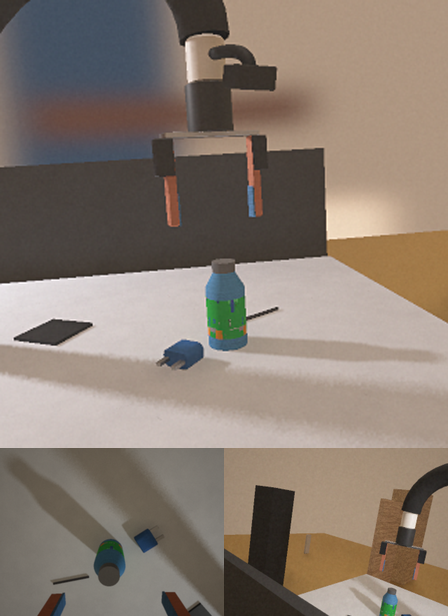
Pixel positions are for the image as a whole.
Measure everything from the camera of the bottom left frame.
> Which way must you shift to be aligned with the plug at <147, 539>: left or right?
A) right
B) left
A)
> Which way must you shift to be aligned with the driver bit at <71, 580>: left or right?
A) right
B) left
B)
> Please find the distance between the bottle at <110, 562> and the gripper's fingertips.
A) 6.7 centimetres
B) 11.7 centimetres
A)
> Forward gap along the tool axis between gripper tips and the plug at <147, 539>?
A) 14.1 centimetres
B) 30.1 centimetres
A)
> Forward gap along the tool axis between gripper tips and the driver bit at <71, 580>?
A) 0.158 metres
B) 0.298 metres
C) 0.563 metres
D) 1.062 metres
A)
